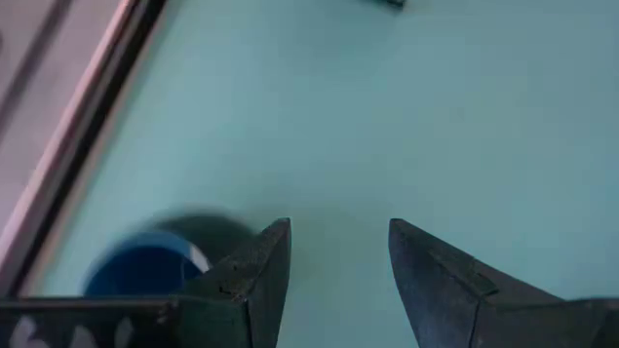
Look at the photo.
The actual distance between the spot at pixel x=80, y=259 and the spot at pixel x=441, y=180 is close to 13 inches.
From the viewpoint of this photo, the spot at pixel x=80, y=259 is 12 inches away.
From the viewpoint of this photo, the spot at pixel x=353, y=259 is 10 inches away.
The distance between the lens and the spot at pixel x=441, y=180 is 10 inches.
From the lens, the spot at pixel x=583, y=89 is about 10 inches away.
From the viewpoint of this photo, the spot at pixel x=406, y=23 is 11 inches away.
